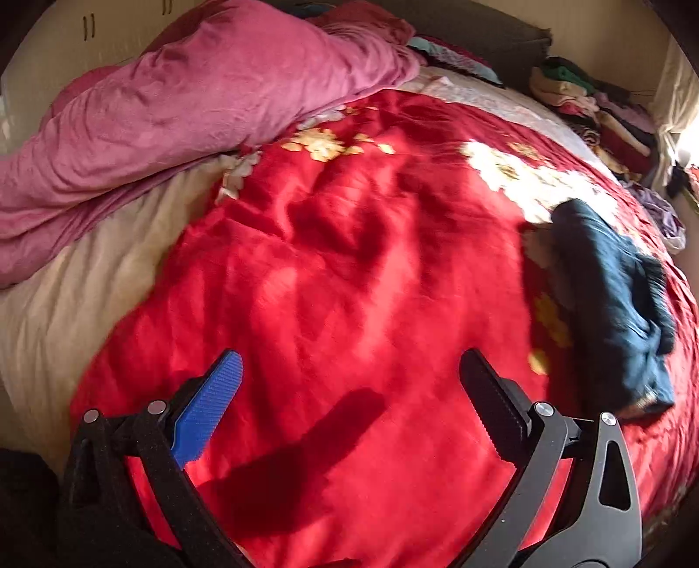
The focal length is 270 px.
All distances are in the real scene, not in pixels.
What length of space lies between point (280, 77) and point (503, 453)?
36.2cm

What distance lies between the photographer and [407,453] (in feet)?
0.36

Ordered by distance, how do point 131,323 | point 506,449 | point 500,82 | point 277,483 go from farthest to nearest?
point 500,82, point 131,323, point 277,483, point 506,449

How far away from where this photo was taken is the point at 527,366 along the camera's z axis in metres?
0.14

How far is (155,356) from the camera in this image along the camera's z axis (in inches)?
4.67

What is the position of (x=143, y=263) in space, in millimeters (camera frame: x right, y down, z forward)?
(-173, -13, 179)

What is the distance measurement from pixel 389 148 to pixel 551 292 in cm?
22.0

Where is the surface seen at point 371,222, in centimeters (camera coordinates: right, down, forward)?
(1.8, -4.3, 20.3)

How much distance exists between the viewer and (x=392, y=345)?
5.65 inches

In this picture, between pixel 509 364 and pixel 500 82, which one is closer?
pixel 509 364

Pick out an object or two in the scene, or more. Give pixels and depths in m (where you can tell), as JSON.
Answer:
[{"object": "pink duvet", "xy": [175, 109], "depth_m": 0.174}, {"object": "dark blue pants", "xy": [612, 302]}, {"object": "red floral blanket", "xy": [350, 271], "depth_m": 0.174}]

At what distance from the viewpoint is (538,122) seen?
65.7 centimetres

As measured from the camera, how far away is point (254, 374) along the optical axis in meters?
0.12

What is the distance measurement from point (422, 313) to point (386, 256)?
0.05 metres

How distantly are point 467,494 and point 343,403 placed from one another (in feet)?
0.29

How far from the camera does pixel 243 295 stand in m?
0.15

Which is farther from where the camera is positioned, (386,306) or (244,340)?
(386,306)

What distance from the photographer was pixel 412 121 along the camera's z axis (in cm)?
34.6
